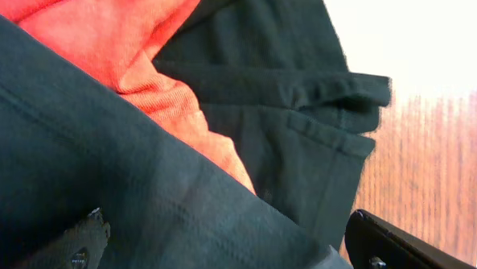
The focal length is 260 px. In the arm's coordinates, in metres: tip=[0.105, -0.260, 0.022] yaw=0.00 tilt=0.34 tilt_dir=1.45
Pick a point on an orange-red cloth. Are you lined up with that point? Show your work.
Orange-red cloth: at (133, 31)
Spot straight below the gripper: (225, 217)
Offset right in the image ≈ -0.034 m
Offset up in the image ≈ 0.069 m
Image right, in the arm's axes = (cos(yaw), sin(yaw)) = (cos(0.00), sin(0.00)) = (1.000, 0.000)
Image up, in the arm's axes = (-sin(yaw), cos(yaw)) = (0.000, 1.000)
Move = offset right × image right + offset up × image up = -0.034 × (1.000, 0.000) + 0.069 × (0.000, 1.000) = (-0.034, 0.069) m
New position = tip + move = (0.105, -0.260) + (-0.034, 0.069) = (0.071, -0.191) m
Distance to move = √((-0.034)² + 0.069²) = 0.077 m
Lined up (within 0.02 m)? 0.077 ≥ 0.02, so no
